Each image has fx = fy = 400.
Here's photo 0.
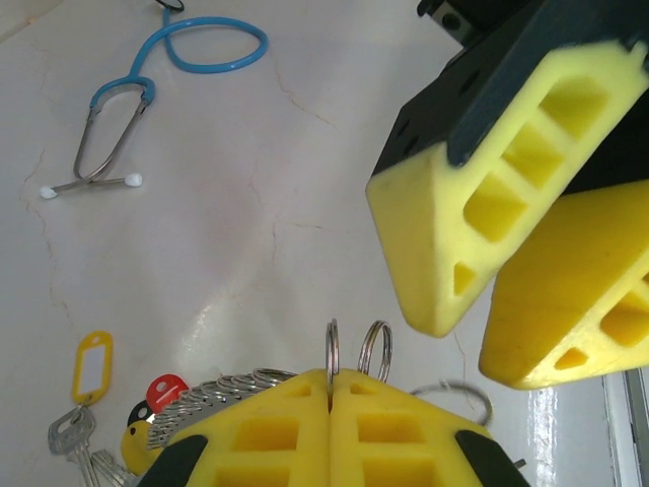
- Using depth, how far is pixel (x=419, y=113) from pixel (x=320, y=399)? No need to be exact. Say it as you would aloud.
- sixty-eight millimetres
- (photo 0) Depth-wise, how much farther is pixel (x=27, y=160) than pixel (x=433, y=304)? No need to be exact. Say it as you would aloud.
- two hundred ninety-nine millimetres
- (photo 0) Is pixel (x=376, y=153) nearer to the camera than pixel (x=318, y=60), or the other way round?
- pixel (x=376, y=153)
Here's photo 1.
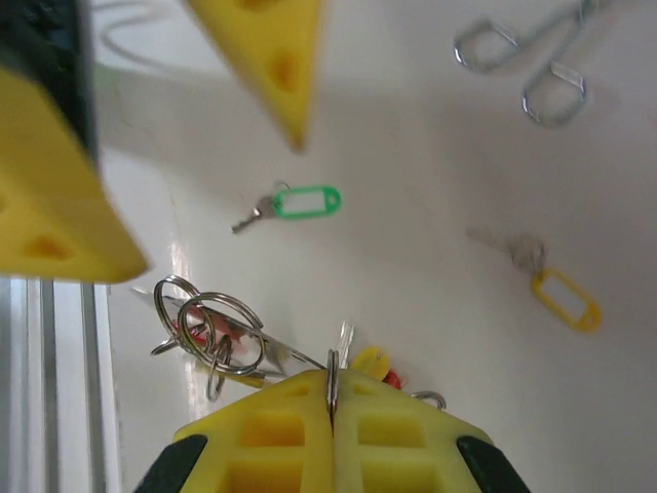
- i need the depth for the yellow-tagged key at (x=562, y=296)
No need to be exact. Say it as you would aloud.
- two hundred fifty-nine millimetres
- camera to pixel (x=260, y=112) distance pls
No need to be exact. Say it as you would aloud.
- three hundred thirteen millimetres
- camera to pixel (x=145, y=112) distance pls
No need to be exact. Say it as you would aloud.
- three hundred twenty millimetres
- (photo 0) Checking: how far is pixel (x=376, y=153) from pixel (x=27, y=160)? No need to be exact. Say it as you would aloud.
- three hundred thirty-one millimetres
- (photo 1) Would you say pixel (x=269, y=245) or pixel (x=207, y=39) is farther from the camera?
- pixel (x=207, y=39)
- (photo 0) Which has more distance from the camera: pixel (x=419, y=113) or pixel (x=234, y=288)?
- pixel (x=234, y=288)
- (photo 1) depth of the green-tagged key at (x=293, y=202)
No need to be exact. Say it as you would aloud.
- two hundred ninety-one millimetres
